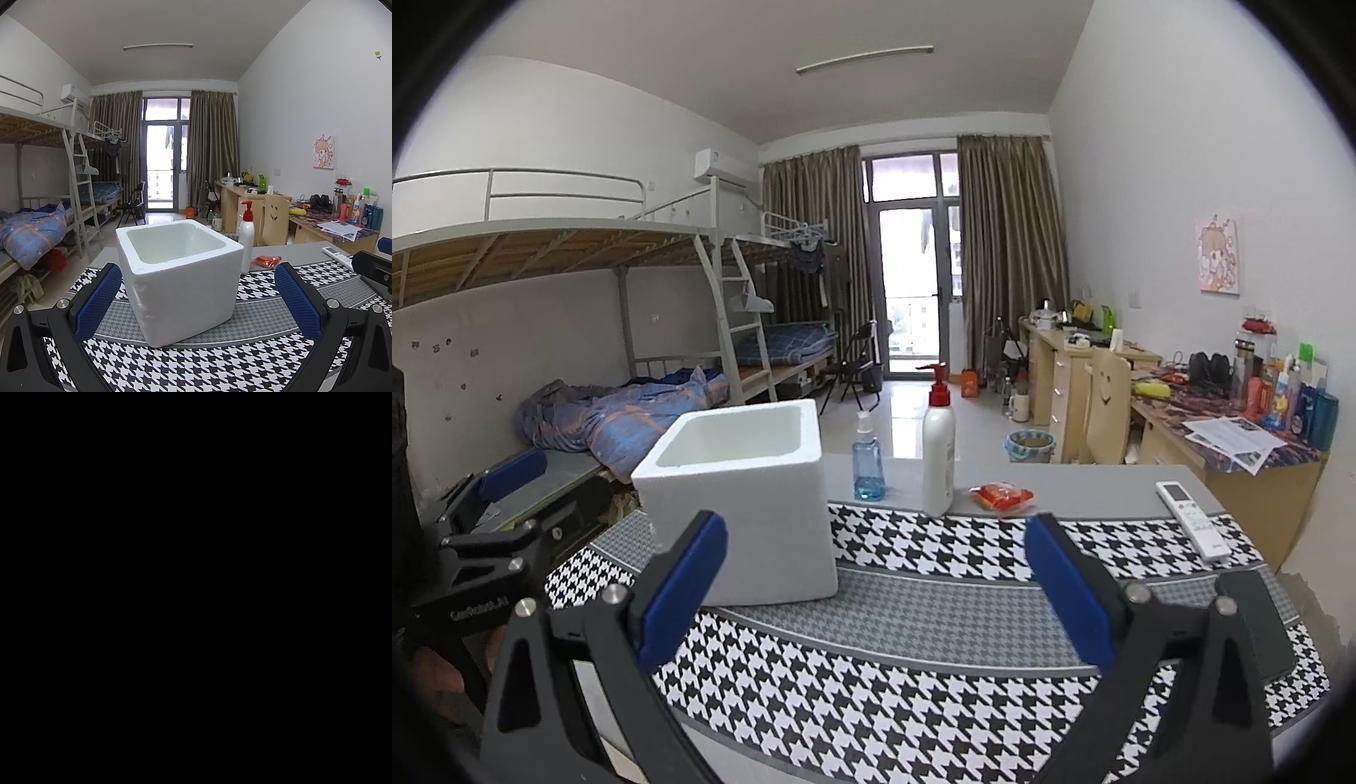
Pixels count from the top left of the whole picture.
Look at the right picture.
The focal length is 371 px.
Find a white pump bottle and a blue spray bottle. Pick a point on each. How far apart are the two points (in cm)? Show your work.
White pump bottle: pixel (939, 446), depth ≈ 44.2 cm
Blue spray bottle: pixel (867, 461), depth ≈ 51.3 cm
Difference in the image plane ≈ 9.2 cm
Depth difference = 51.3 − 44.2 = 7.1 cm
Distance = √(difference in the image plane² + depth difference²) = √(9.2² + 7.1²) = 11.6 cm
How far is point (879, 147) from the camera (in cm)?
341.4
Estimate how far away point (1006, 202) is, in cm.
322.2
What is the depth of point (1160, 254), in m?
1.404
